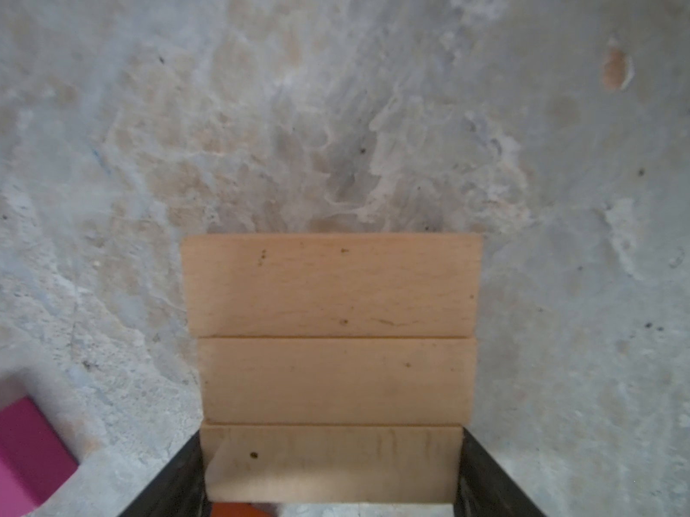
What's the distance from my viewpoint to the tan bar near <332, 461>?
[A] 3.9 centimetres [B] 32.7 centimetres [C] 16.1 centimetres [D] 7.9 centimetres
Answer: D
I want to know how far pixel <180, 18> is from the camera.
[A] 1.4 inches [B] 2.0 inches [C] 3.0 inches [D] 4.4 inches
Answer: C
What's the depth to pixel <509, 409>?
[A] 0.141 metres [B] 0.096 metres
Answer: B
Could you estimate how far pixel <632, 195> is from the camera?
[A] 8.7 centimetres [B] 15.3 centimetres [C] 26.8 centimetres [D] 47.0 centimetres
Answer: A
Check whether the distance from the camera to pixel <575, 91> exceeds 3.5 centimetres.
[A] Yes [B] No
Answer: A
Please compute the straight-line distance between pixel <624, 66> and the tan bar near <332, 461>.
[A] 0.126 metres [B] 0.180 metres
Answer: A
